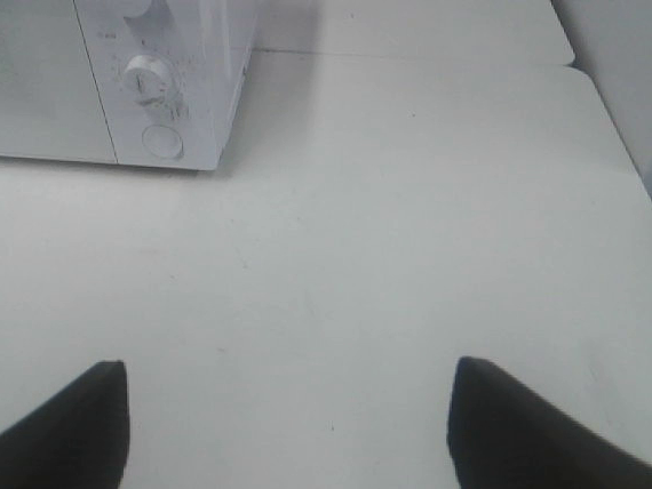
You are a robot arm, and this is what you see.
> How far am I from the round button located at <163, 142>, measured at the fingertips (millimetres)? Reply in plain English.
Straight-line range from the fingertips to the round button located at <163, 142>: 420 millimetres.
